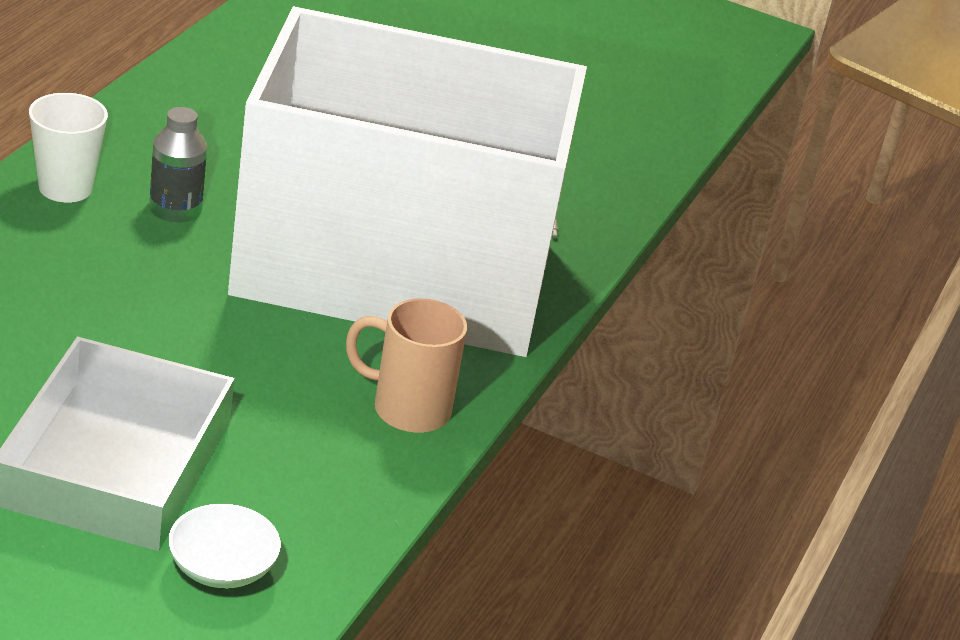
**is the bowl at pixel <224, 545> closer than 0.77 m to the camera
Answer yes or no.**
no

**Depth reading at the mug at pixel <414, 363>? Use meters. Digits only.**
1.83

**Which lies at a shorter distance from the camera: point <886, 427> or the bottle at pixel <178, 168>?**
point <886, 427>

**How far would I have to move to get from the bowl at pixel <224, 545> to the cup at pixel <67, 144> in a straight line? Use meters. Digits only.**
0.53

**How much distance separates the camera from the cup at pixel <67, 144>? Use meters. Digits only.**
2.04

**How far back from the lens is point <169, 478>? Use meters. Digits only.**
1.77

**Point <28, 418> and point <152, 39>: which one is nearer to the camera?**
point <28, 418>

